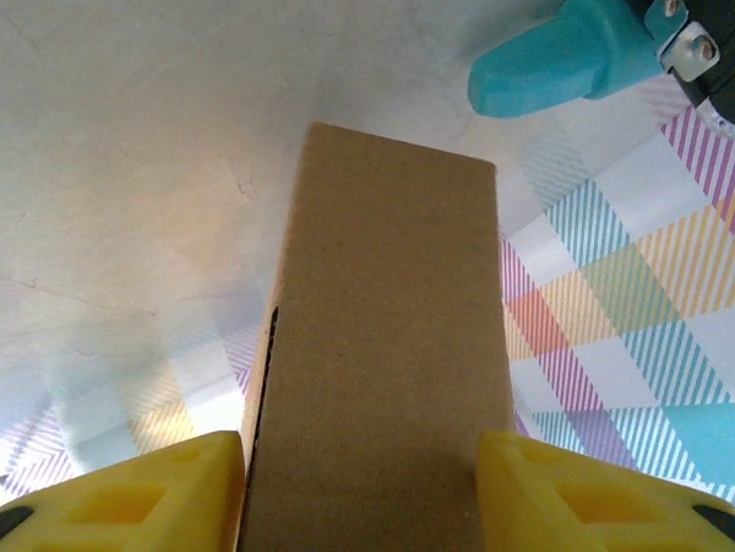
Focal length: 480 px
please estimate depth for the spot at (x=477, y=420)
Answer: 10.2 centimeters
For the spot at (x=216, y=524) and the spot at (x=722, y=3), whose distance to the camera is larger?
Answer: The spot at (x=722, y=3)
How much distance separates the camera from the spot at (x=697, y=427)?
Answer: 50.4 centimeters
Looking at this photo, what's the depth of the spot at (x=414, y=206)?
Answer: 12.0 centimeters
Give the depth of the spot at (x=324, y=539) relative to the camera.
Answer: 8.5 centimeters
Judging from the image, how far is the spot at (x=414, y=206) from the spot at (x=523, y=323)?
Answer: 63.6 centimeters
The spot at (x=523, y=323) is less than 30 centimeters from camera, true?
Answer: No
